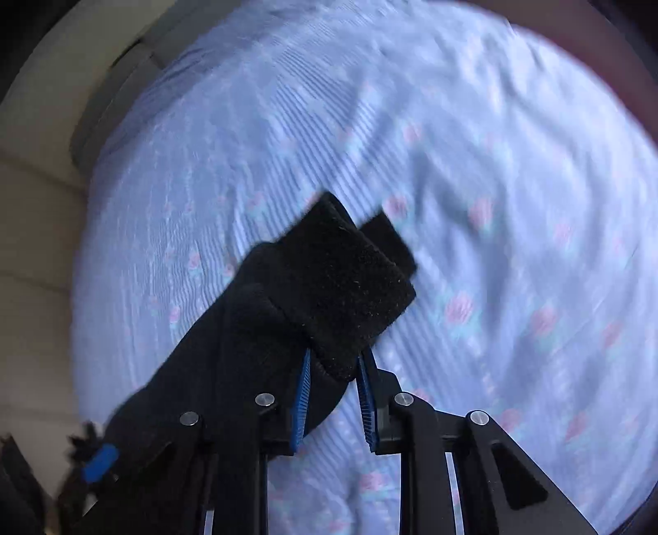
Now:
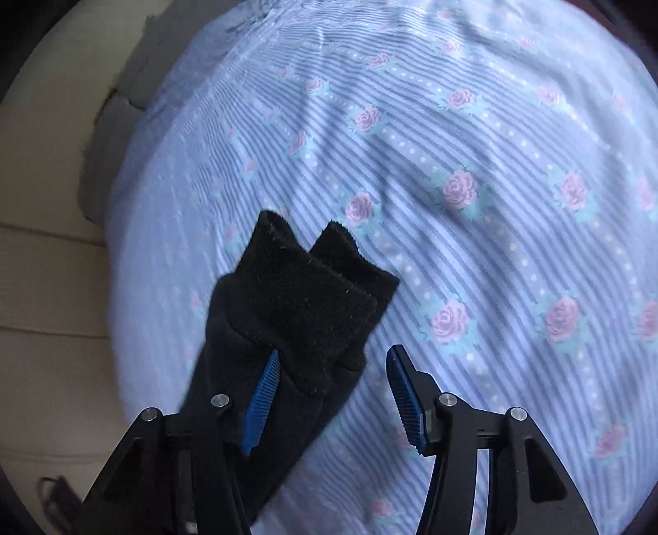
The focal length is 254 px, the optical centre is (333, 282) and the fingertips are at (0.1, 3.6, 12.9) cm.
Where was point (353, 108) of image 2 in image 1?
[401, 122]
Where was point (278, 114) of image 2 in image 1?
[324, 106]
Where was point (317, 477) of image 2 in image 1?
[307, 451]
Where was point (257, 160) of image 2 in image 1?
[296, 141]
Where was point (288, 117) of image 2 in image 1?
[334, 111]
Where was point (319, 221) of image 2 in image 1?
[358, 210]
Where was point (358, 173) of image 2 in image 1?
[398, 177]
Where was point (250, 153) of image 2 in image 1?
[288, 133]
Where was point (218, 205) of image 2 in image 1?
[244, 173]
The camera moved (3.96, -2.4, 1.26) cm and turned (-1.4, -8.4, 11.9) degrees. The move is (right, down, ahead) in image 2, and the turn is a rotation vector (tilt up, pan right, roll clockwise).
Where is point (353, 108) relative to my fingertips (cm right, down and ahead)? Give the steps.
Same point in image 1: (401, 122)
Lens distortion: too large to triangulate
Depth by eye ≈ 16.4 cm
Right of the camera ≈ 1.6 cm
Down from the camera ≈ -13.6 cm
Offset = (right, down, depth) - fingertips = (1.6, -13.6, 16.4) - (0.1, 3.6, 12.9) = (1.5, -17.2, 3.5) cm
Would the fingertips close on that exact spot? no
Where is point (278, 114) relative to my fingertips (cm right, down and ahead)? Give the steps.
Same point in image 1: (324, 106)
Lens distortion: large, but it mostly cancels out here
With the camera's turn undone = (324, 106) rotated by (1.4, 8.4, -11.9) degrees = (324, 99)
Disparity in x = 324 - 278 = 46 px
Pixels from centre = 324 - 333 = -9 px
Depth = (focal length × move right - pixels from centre × move ahead) / disparity = (254 × 3.96 - (-9) × 1.26) / 46 = (1005.84 - (-11.34)) / 46 = 1017.18 / 46 = 22.1 cm
Right of the camera ≈ -5.9 cm
Down from the camera ≈ -17.8 cm
Offset = (right, down, depth) - fingertips = (-5.9, -17.8, 22.1) - (0.1, 3.6, 12.9) = (-6.0, -21.4, 9.2) cm
Would the fingertips close on that exact spot? no
